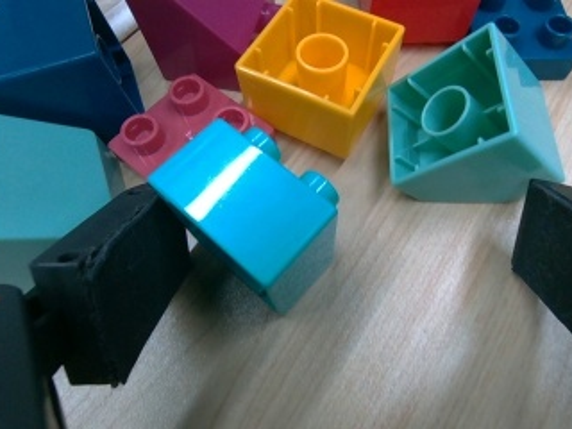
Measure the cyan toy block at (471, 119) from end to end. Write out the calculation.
Physical span ≈ 4.1 cm
Opposite edges: (390, 140), (545, 101)
Span in pixels = √((545 - 390)² + (140 - 101)²) = 160 px
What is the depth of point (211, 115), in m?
0.103
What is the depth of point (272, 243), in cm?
6.7
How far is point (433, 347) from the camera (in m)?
0.090
